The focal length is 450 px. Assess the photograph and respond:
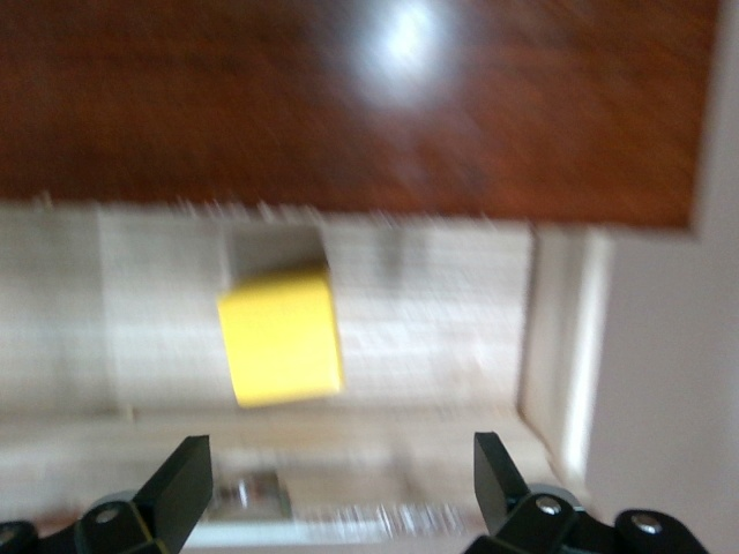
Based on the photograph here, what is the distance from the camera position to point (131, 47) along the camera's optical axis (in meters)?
0.147

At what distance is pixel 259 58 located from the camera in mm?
150

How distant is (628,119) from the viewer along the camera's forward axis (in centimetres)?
16.3

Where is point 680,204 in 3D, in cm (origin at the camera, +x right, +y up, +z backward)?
(11.8, 2.8, -17.0)

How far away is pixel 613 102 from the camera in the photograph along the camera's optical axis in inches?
6.35

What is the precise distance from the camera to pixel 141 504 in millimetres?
112

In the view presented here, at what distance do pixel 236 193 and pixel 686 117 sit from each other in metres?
0.167

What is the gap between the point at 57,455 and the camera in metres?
0.221

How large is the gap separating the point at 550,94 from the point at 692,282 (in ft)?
0.627

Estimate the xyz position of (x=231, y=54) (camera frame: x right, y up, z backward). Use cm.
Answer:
(-4.7, 7.6, -15.0)

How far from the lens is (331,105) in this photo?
0.506 feet

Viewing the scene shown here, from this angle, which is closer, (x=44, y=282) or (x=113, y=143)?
(x=113, y=143)

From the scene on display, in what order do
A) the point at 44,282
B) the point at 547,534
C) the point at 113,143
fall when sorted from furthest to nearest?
the point at 44,282
the point at 113,143
the point at 547,534

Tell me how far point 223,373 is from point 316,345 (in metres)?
0.075

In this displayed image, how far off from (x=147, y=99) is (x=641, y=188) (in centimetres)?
18.1

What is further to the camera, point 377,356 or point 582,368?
point 377,356

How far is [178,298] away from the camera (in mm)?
246

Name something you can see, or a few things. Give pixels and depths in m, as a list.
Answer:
- block (283, 335): 0.212 m
